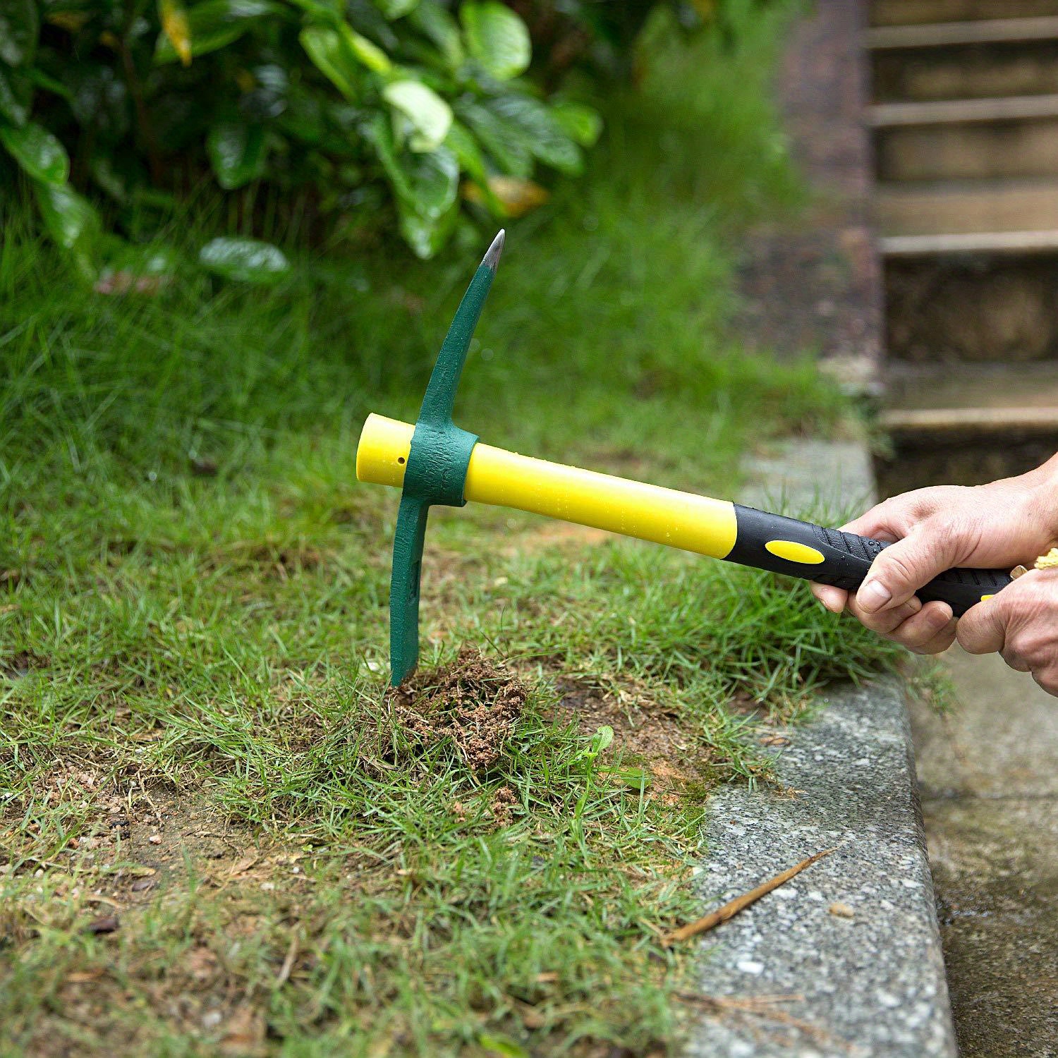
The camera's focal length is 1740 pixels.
Looking at the pickaxe and pixel (1, 475), what sits nearer the lens is the pickaxe.
The range from the camera to the dry stick at (740, 901) is 914 mm.
In camera coordinates, pixel (891, 765) has a depth of 1056 mm.
Judging by eye, pixel (82, 647) is 1116 mm from the camera.
